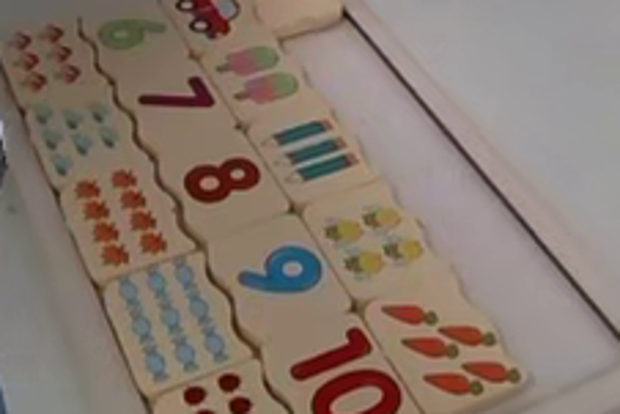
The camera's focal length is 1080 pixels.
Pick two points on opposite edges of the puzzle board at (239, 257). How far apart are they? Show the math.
Real size ≈ 13.2 cm
Edge pixels: (66, 338), (487, 143)
Apparent size = √((487 - 66)² + (338 - 143)²) = 464 px
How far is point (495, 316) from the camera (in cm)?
26.8
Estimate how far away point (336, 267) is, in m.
0.276
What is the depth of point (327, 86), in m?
0.333
